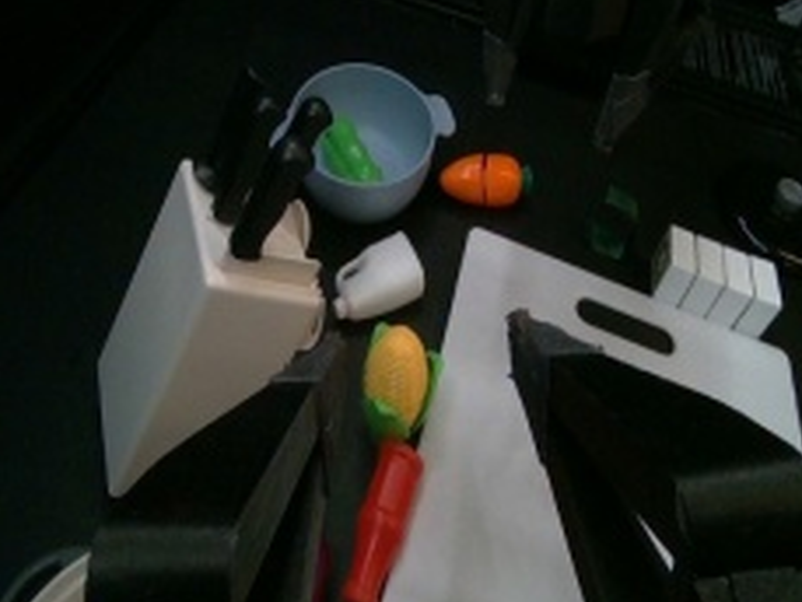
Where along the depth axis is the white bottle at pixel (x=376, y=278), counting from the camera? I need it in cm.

40.4 centimeters.

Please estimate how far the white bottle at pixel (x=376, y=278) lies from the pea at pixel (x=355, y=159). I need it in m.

0.093 meters.

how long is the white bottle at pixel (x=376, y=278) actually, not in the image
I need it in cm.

6.7 centimeters.

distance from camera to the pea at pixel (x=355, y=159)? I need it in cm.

45.7 centimeters.

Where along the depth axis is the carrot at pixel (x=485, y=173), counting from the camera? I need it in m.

0.477 meters.

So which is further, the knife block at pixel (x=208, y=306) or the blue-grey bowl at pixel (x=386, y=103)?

The blue-grey bowl.

